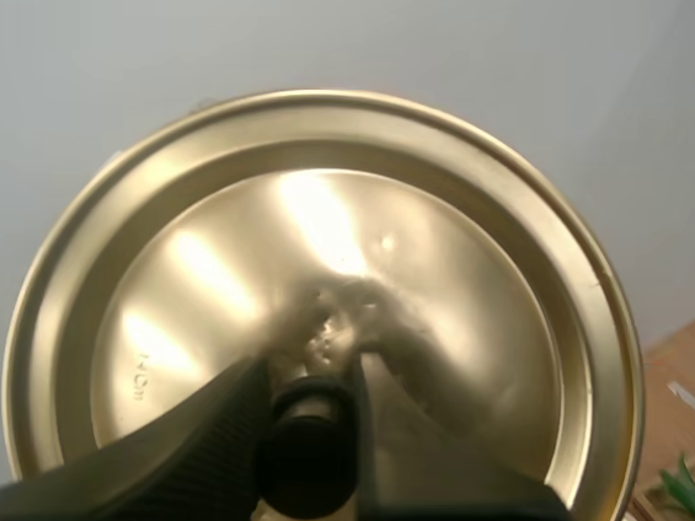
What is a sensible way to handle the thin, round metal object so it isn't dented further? Grip it gently
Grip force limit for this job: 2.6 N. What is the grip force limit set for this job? 2.6 N
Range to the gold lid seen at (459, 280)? 14.3 cm
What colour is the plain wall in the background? Pale bluish grey
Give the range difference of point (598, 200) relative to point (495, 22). 10.9 cm
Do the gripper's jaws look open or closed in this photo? The jaws look closed or nearly closed, though they are blurry.
